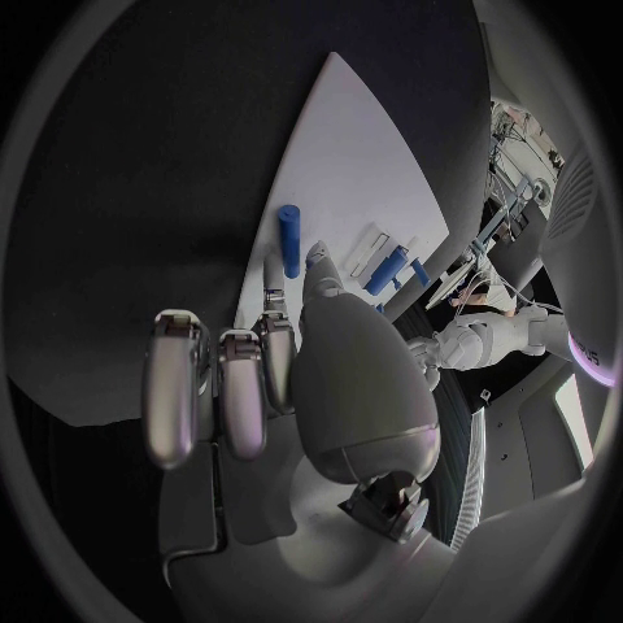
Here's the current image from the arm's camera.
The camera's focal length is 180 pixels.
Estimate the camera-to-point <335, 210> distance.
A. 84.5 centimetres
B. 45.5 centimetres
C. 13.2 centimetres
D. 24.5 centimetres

C

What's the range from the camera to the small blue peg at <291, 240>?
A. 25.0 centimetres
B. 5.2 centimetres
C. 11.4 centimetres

C

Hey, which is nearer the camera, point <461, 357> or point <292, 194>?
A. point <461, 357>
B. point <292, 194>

B

